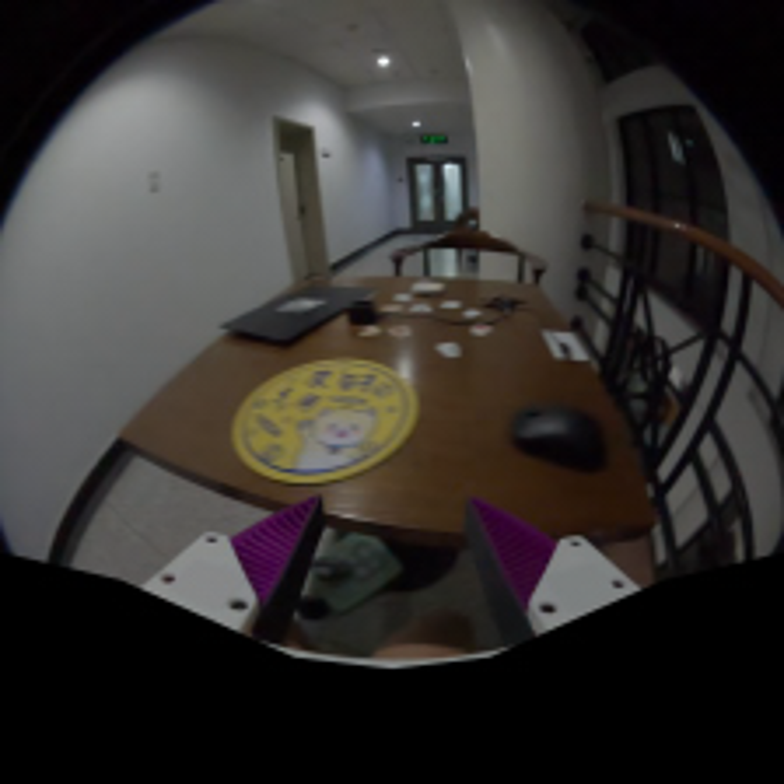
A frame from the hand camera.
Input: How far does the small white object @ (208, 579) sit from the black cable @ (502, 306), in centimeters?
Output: 64.4 centimeters.
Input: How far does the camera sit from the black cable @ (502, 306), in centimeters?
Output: 59.5 centimeters.
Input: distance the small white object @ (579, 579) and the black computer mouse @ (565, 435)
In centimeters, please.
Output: 21.5 centimeters.
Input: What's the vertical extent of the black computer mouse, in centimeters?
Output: 3.5 centimeters.
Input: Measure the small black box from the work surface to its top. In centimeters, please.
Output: 3.2 centimeters.
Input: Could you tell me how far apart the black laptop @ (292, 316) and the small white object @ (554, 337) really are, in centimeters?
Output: 51.0 centimeters.
